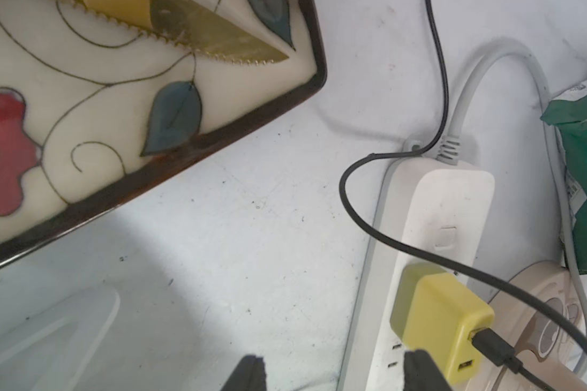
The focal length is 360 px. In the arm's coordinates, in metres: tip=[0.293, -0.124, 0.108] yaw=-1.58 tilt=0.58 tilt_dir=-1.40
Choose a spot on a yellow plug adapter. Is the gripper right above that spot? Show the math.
Yellow plug adapter: pixel (437, 316)
Spot straight below the gripper: (204, 215)
Offset right in the image ≈ 0.098 m
Offset up in the image ≈ -0.058 m
Image right, in the arm's axes = (cos(yaw), sin(yaw)) = (cos(-1.58), sin(-1.58)) = (-0.009, -1.000)
Image up, in the arm's axes = (-sin(yaw), cos(yaw)) = (1.000, -0.009)
Move = offset right × image right + offset up × image up = 0.098 × (-0.009, -1.000) + (-0.058) × (1.000, -0.009) = (-0.059, -0.097) m
Target = tip + move = (0.293, -0.124) + (-0.059, -0.097) = (0.234, -0.221) m
Length of the move = √((-0.059)² + (-0.097)²) = 0.114 m
Lined up (within 0.02 m)? 0.114 ≥ 0.02, so no
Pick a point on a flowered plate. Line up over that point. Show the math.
Flowered plate: pixel (9, 115)
Spot straight below the gripper: (204, 215)
Offset right in the image ≈ -0.058 m
Offset up in the image ≈ 0.055 m
Image right, in the arm's axes = (cos(yaw), sin(yaw)) = (cos(-1.58), sin(-1.58)) = (-0.009, -1.000)
Image up, in the arm's axes = (-sin(yaw), cos(yaw)) = (1.000, -0.009)
Move = offset right × image right + offset up × image up = -0.058 × (-0.009, -1.000) + 0.055 × (1.000, -0.009) = (0.056, 0.058) m
Target = tip + move = (0.293, -0.124) + (0.056, 0.058) = (0.349, -0.066) m
Length of the move = √(0.056² + 0.058²) = 0.081 m
Lined up already (within 0.02 m)? 0.081 ≥ 0.02, so no
